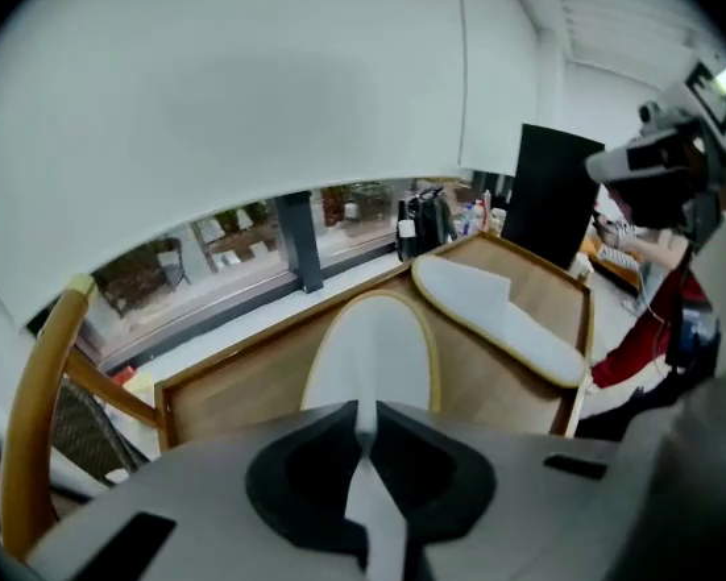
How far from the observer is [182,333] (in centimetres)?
52.0

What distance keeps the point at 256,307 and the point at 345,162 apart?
22.28 inches

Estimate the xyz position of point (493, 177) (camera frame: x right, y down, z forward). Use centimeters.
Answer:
(112.3, -99.9, 143.5)

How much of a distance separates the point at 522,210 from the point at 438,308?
906 millimetres

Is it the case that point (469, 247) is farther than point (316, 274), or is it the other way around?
point (316, 274)

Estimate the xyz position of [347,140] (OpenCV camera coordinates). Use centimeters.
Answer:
(-4.4, -43.2, 50.1)

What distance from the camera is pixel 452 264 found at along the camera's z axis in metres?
0.29

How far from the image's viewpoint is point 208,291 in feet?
2.22

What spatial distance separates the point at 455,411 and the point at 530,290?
27.2 cm

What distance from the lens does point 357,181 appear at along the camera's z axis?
23.23 inches

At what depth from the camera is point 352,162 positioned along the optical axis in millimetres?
547

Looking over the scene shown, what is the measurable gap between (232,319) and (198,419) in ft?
1.87

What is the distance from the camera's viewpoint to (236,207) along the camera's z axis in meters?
0.42

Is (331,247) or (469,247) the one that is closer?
(469,247)

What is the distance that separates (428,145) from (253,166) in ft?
2.20

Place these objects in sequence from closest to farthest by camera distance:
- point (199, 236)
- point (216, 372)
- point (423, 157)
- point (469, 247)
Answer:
point (216, 372), point (469, 247), point (199, 236), point (423, 157)

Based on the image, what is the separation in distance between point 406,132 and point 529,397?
809mm

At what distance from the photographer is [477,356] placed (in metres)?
0.20

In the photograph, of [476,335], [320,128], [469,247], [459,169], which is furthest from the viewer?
[459,169]

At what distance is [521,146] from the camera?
2.047 feet

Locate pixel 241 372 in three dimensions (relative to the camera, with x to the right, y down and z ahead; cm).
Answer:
(-12.7, 8.4, 17.8)

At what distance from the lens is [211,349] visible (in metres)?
0.52

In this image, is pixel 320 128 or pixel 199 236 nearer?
pixel 320 128
